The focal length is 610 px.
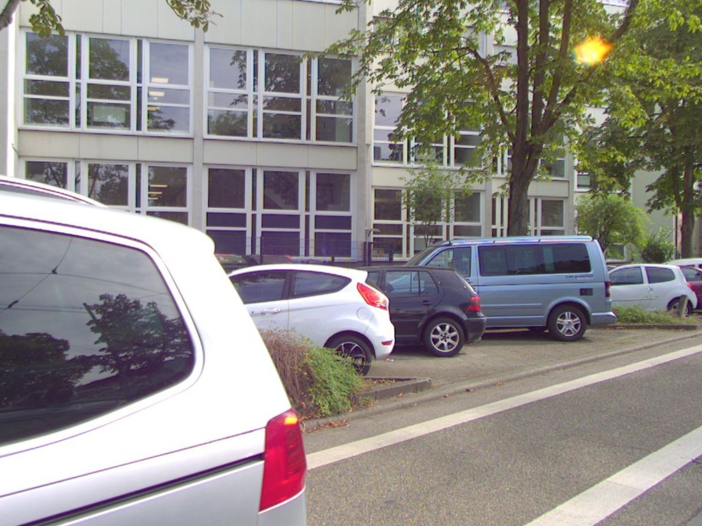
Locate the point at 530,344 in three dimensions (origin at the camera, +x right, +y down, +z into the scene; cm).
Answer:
(309, 136, 1141)

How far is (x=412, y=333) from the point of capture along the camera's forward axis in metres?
10.1

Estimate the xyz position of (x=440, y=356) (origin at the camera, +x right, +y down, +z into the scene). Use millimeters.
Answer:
(1350, 1384, 9819)

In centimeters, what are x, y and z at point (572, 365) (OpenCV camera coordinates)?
(313, 141, 946)

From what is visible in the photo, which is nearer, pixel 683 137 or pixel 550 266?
pixel 550 266

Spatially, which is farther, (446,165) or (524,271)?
(446,165)

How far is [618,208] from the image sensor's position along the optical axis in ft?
106

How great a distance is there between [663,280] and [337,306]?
41.5 feet

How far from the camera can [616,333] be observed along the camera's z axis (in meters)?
13.3

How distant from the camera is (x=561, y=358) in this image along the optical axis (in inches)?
381

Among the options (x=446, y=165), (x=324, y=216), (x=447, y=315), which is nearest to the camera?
(x=447, y=315)

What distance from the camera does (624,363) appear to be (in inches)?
382

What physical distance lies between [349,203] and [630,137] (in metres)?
9.99

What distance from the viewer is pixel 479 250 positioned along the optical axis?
1240 centimetres

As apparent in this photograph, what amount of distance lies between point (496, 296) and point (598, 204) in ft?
73.1

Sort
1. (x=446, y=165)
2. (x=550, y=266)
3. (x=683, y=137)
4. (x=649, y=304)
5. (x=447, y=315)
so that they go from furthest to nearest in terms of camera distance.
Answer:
1. (x=446, y=165)
2. (x=683, y=137)
3. (x=649, y=304)
4. (x=550, y=266)
5. (x=447, y=315)

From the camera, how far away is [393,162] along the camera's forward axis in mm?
25331

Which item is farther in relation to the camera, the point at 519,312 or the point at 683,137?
the point at 683,137

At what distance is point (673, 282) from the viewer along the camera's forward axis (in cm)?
1744

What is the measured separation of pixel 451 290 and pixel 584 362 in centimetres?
212

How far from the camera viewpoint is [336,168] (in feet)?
66.6

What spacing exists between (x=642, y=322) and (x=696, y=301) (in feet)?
12.4

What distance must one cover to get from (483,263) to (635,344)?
113 inches
